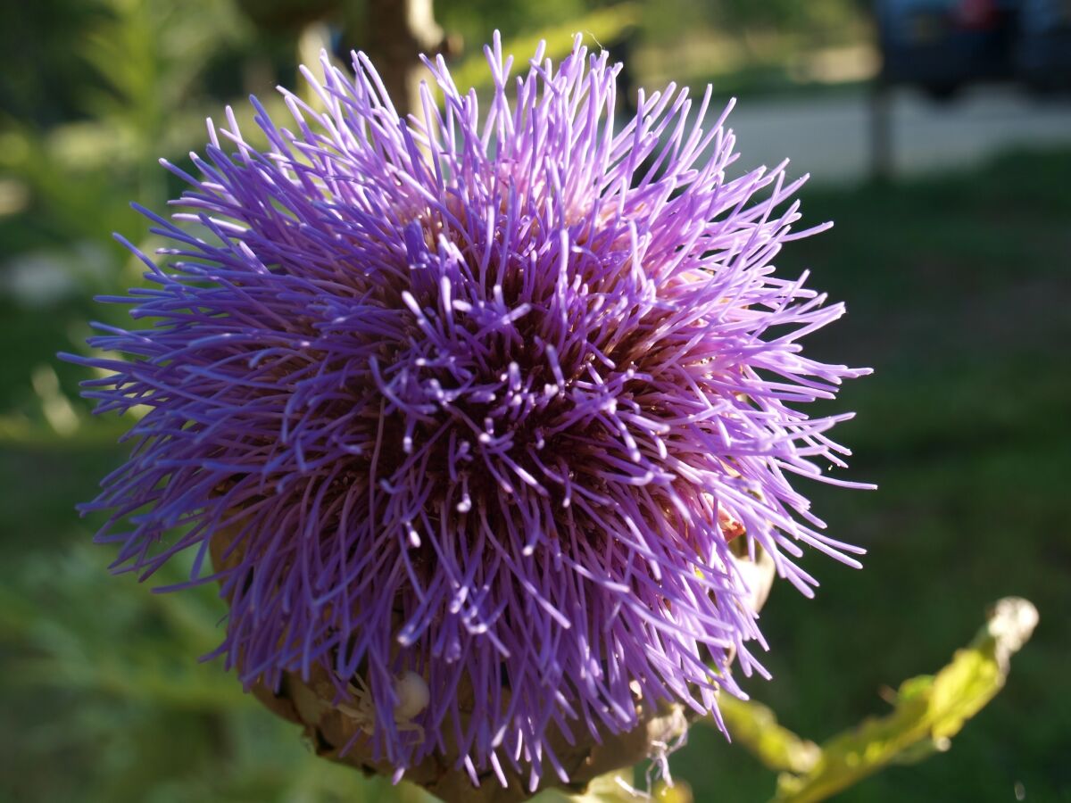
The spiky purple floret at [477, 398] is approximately 12.0 centimetres in width.
